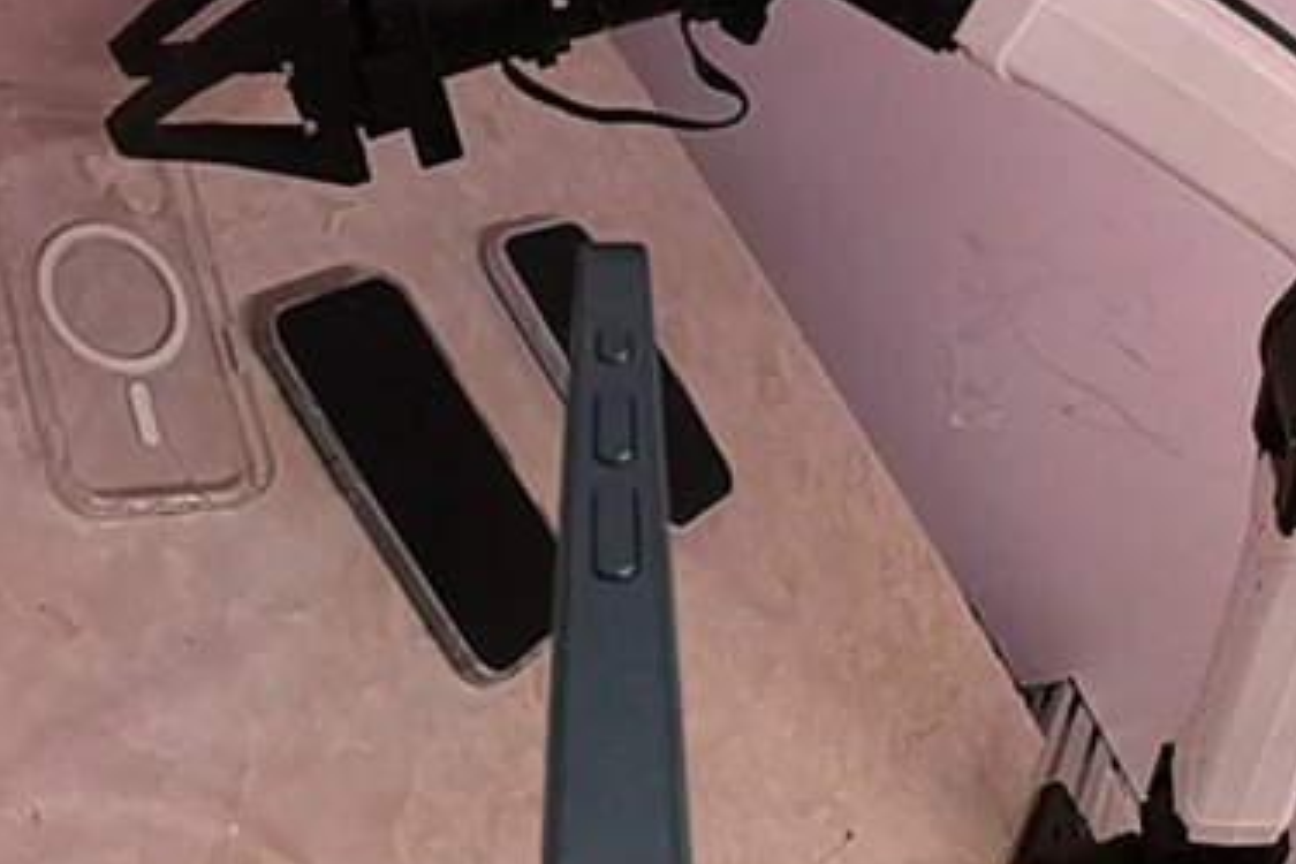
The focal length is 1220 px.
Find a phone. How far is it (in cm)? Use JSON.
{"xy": [385, 412], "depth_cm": 42.5}
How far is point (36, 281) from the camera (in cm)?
35.1
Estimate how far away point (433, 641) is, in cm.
40.4
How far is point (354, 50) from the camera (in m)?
0.335
